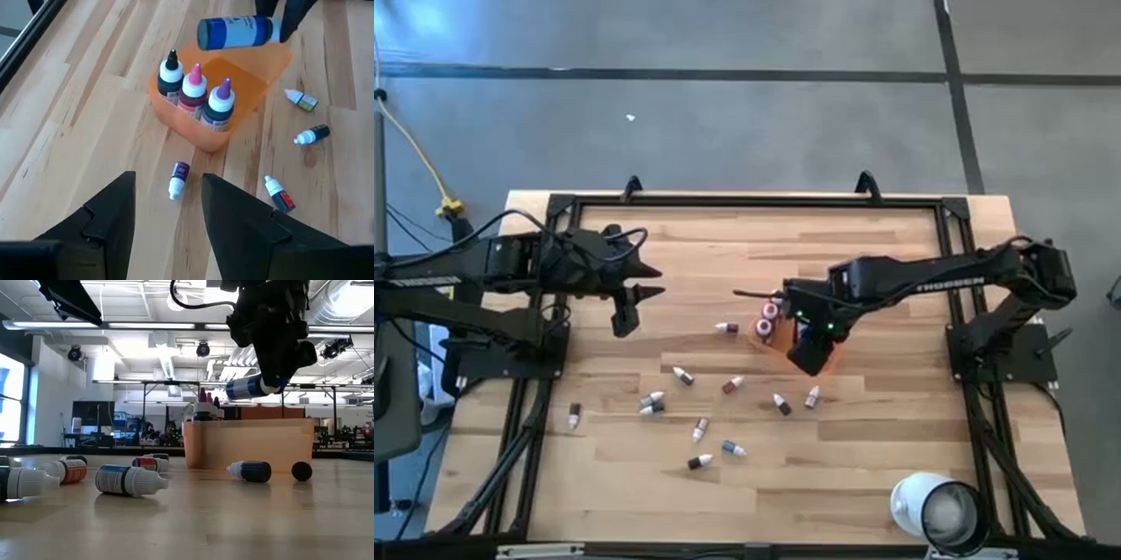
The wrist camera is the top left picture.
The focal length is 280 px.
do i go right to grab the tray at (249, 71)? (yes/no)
yes
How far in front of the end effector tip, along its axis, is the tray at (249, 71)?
14.8 inches
